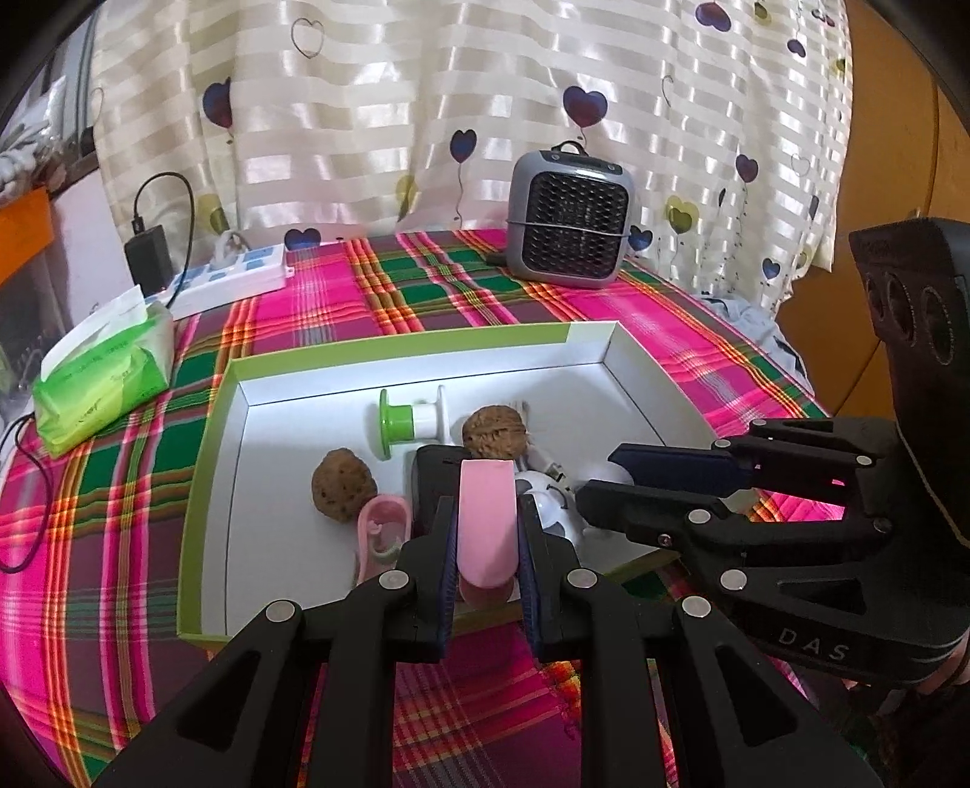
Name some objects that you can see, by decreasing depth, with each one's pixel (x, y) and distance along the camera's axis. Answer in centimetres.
- gray portable heater: [570, 210], 29.4 cm
- white power strip: [253, 273], 28.3 cm
- white plastic object: [537, 459], 17.3 cm
- green white spool: [402, 424], 16.3 cm
- black plastic object: [436, 468], 15.2 cm
- white green box: [254, 536], 13.6 cm

